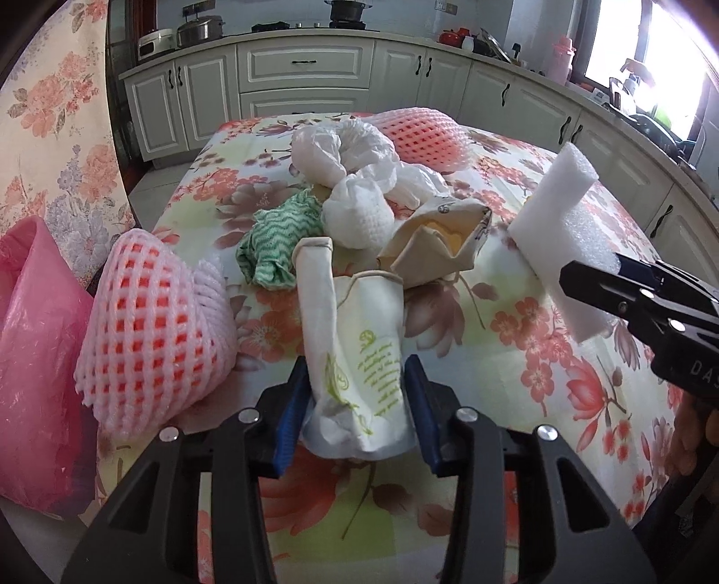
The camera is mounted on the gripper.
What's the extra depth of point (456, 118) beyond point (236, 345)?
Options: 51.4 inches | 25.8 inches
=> 51.4 inches
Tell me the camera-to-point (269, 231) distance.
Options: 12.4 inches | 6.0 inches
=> 6.0 inches
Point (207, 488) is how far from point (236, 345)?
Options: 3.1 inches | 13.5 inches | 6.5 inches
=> 3.1 inches
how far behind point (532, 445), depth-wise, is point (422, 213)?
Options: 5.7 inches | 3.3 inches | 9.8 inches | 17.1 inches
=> 3.3 inches
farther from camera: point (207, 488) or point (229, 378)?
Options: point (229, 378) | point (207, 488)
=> point (229, 378)
